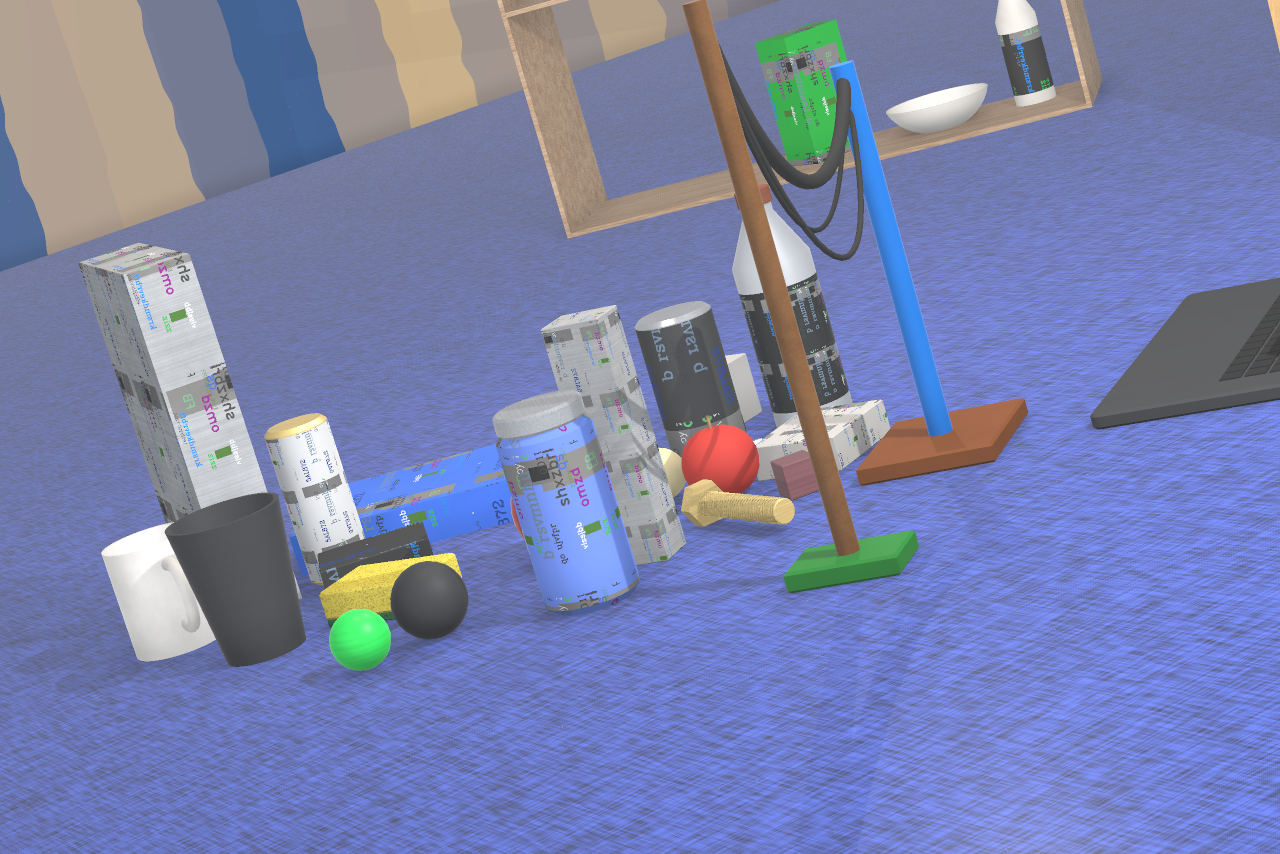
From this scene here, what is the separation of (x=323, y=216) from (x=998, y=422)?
113.66 inches

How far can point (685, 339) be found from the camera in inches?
90.67

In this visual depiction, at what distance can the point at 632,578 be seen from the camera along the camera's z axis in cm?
199.0

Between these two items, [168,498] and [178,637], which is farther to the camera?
[168,498]

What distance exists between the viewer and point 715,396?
7.604ft

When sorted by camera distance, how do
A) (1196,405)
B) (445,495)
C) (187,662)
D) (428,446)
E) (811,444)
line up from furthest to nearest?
1. (428,446)
2. (445,495)
3. (187,662)
4. (1196,405)
5. (811,444)

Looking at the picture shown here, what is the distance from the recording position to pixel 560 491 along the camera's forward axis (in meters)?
1.96

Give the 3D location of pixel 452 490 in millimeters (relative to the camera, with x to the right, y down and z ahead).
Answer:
(-156, 53, 2321)

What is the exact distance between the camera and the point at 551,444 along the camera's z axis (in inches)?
76.72

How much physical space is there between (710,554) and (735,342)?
747mm

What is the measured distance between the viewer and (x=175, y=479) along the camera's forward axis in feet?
7.50

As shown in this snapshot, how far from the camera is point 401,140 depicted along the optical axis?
5.79 metres

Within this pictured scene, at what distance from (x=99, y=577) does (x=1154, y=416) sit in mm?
1022

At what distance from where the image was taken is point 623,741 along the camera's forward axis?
1.69 metres

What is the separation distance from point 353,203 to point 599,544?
302.1cm

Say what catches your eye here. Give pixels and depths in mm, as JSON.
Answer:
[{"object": "cup", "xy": [242, 576], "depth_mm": 2082}, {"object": "can", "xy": [688, 371], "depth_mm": 2308}]

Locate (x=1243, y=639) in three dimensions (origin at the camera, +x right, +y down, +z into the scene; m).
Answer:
(0.336, 0.118, 1.555)

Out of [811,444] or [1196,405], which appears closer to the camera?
[811,444]
